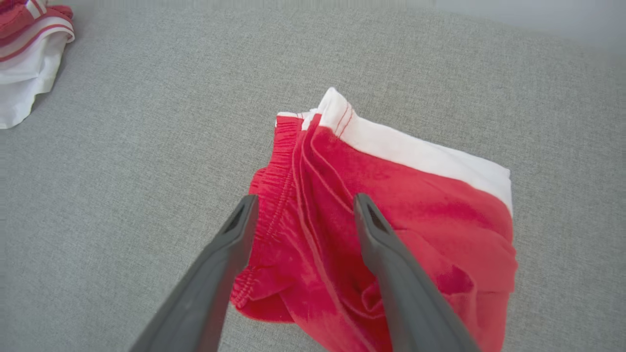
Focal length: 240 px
The range from the camera to point (x=178, y=163) is 190 mm.
The image puts point (x=501, y=33) at a depth of 205 mm.
The camera sees point (x=273, y=278) at a depth of 127 mm.
Along the camera's viewing axis, point (x=574, y=286) is 141 mm out.
